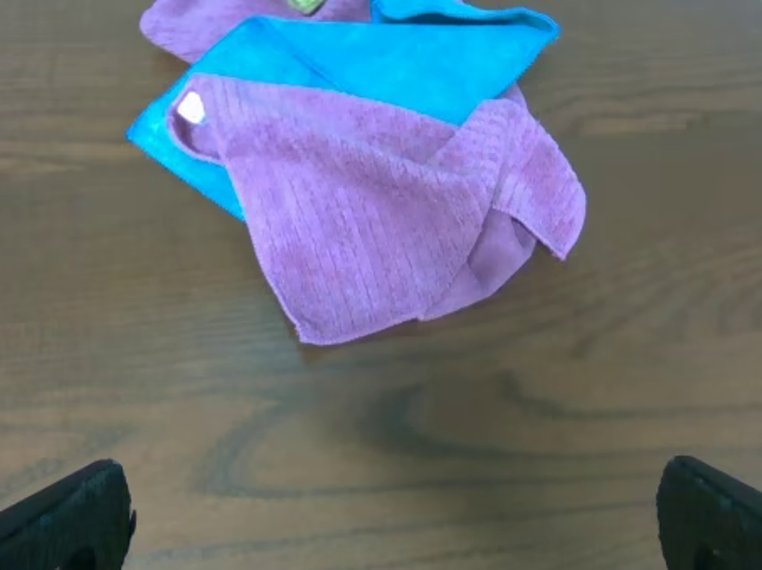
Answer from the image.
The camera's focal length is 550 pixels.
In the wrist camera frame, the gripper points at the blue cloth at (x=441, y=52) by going up.
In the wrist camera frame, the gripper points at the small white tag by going up.
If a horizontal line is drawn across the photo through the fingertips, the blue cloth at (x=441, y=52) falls above it.
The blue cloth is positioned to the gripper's right.
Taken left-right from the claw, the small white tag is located 5 inches to the left.
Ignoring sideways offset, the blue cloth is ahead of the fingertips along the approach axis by 14 inches.
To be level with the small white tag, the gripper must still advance 12 inches.
